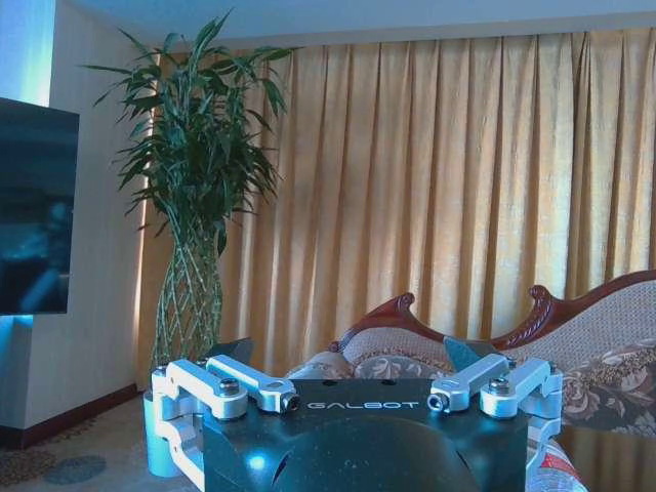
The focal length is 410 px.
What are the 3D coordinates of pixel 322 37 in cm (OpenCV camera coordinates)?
(-4.1, -126.7, 238.1)

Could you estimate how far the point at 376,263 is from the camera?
96.09 inches

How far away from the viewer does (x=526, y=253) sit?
7.315ft

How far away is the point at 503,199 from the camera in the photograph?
226.5 cm

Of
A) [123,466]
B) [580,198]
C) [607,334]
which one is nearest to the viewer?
[607,334]

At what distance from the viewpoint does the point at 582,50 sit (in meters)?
2.210

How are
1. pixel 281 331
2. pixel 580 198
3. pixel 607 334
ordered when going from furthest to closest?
1. pixel 281 331
2. pixel 580 198
3. pixel 607 334

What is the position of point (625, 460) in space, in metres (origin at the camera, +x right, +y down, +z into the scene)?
(0.386, 0.273, 0.522)

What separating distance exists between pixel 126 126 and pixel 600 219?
282.2cm

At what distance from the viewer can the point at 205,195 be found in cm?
183.9

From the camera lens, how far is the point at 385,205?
242.6cm

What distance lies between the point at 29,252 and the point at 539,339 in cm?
226.1

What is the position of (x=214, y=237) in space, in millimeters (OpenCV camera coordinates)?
(-600, -73, 2116)

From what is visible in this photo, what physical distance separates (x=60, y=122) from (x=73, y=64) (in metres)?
0.511

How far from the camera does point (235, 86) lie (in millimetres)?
2019

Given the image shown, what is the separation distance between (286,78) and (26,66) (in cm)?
139.2

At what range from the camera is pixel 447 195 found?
2338 mm

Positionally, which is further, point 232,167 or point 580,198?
point 580,198

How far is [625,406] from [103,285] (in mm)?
2637

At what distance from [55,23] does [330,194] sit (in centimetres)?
168.0

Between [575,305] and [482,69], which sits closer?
[575,305]

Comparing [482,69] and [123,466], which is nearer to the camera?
[123,466]

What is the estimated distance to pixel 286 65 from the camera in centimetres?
257.7
